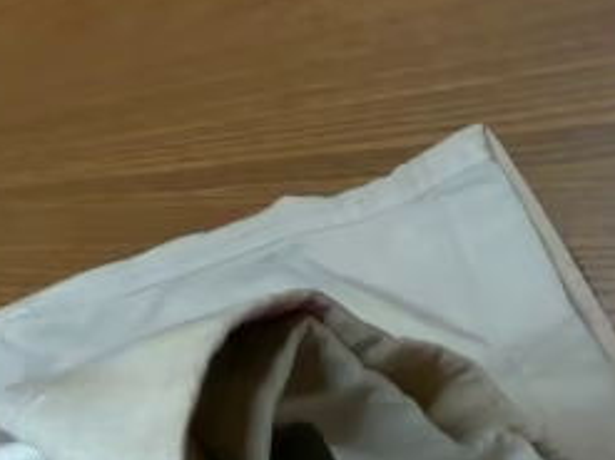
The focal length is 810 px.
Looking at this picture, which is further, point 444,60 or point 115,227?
point 115,227

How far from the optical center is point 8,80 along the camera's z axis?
46.6 cm

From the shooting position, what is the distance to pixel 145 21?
1.374 feet

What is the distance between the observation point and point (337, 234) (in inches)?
12.89

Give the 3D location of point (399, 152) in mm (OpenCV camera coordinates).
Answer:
(36, -31, 323)

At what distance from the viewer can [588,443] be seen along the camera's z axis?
0.259 meters

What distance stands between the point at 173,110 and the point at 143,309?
0.323 feet

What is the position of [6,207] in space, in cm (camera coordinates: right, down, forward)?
(-16.7, -1.2, 43.6)

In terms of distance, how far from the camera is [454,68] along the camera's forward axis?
32.1 cm

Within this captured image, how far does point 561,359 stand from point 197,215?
0.552 ft

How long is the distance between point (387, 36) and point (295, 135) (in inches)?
2.26

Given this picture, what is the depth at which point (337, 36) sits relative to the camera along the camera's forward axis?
353mm

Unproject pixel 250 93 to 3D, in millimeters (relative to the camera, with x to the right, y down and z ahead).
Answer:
(-27, -64, 370)

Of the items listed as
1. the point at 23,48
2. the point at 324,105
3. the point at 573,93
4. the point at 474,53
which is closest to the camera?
the point at 573,93

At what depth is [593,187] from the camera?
0.283m

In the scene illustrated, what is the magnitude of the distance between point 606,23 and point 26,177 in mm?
300

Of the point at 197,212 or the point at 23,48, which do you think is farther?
the point at 23,48

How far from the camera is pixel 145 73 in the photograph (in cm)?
40.8

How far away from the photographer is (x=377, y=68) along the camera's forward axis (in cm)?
33.9

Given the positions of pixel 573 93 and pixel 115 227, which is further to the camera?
pixel 115 227

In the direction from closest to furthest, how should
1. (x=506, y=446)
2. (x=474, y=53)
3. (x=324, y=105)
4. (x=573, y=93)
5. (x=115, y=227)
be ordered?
(x=506, y=446) < (x=573, y=93) < (x=474, y=53) < (x=324, y=105) < (x=115, y=227)

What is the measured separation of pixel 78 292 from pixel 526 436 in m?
0.224

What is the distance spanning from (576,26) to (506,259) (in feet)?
0.297
